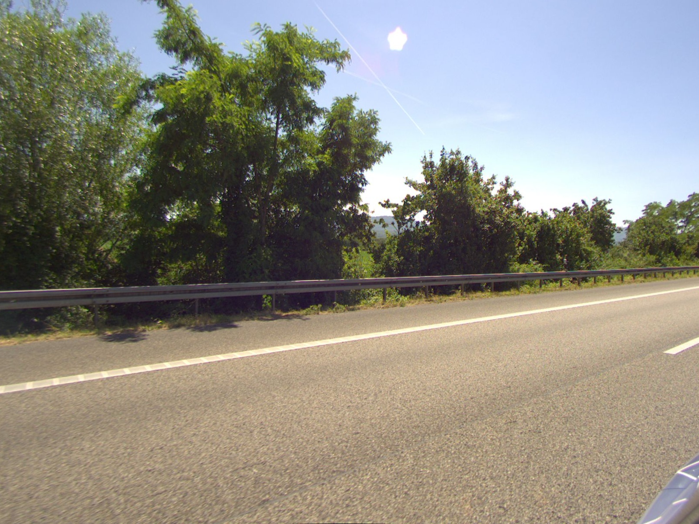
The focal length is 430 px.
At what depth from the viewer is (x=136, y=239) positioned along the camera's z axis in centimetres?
1311

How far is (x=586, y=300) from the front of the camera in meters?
14.7

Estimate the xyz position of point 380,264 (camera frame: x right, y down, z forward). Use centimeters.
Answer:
(126, 11, 1796)

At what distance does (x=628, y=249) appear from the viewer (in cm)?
4089

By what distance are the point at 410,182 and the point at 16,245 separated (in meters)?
16.0

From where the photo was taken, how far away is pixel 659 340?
7.80m

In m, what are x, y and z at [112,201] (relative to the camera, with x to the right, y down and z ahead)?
(-7.41, -1.83, 13.41)

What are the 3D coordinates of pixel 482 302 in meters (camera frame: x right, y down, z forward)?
(4.11, 1.21, 13.56)

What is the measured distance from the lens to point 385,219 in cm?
2039

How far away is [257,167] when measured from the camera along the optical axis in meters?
14.0

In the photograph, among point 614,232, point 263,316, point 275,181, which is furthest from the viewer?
point 614,232

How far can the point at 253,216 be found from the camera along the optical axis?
1426cm

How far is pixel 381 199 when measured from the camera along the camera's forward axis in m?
19.9

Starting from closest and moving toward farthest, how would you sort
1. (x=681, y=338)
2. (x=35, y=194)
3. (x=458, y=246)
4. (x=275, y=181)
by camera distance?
(x=681, y=338)
(x=35, y=194)
(x=275, y=181)
(x=458, y=246)

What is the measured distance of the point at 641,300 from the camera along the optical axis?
14.7 m

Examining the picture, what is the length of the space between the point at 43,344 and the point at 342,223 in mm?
9181

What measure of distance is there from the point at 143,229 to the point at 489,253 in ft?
48.7

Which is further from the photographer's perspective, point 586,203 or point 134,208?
point 586,203

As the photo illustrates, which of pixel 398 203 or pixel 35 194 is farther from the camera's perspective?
pixel 398 203

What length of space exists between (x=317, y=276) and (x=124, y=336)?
7.12 meters

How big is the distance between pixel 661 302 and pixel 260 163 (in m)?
13.5

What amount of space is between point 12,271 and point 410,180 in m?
16.0

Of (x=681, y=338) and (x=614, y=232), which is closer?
(x=681, y=338)
